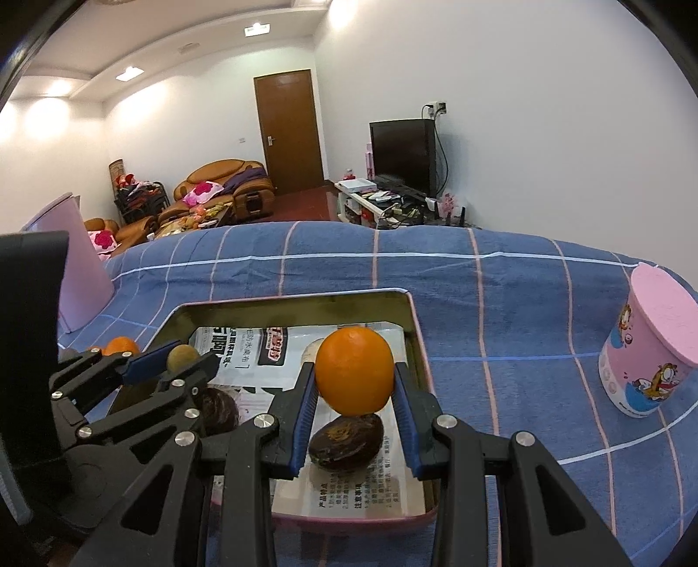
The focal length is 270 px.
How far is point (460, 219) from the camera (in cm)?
115.0
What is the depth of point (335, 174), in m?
3.632
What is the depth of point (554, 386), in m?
0.152
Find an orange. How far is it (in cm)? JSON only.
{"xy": [354, 363], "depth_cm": 10.3}
